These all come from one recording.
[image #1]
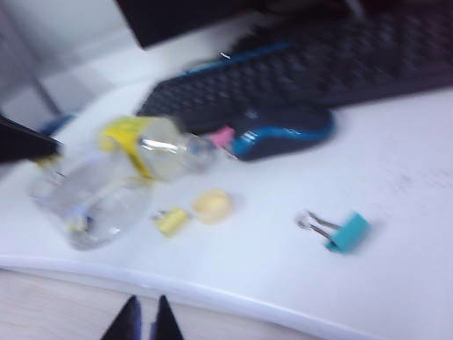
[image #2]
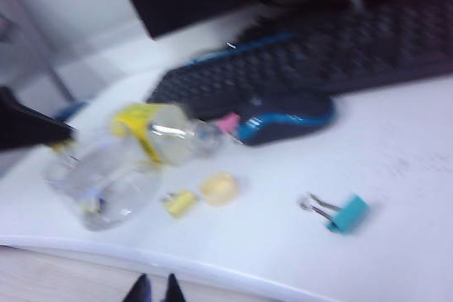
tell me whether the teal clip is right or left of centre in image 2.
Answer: right
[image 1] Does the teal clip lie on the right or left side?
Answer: right
